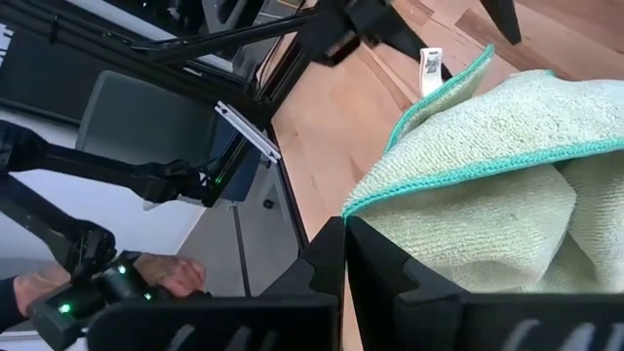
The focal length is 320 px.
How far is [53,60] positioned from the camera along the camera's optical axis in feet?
7.322

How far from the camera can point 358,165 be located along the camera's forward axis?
40.6cm

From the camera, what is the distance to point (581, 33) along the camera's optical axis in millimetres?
248

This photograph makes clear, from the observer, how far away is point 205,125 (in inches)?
69.18

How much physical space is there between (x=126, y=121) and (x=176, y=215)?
1758 mm

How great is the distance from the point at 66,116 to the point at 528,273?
120.68 inches

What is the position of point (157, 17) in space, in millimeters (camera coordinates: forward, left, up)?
(2814, 1439, 1434)

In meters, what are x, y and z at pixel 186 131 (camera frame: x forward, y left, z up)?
(1.717, 0.713, 0.249)

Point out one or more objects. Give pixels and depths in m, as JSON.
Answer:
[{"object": "hemmed towel", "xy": [497, 185], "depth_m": 0.136}]

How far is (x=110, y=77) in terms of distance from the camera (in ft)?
5.012

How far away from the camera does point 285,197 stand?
52.3 centimetres

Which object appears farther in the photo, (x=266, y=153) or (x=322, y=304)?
(x=266, y=153)

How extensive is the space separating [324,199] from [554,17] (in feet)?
1.014

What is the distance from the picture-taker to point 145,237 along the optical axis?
3.171m

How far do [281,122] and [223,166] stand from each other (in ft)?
0.657

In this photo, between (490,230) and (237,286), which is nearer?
(490,230)

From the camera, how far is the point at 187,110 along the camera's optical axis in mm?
1709

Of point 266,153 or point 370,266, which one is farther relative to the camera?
point 266,153
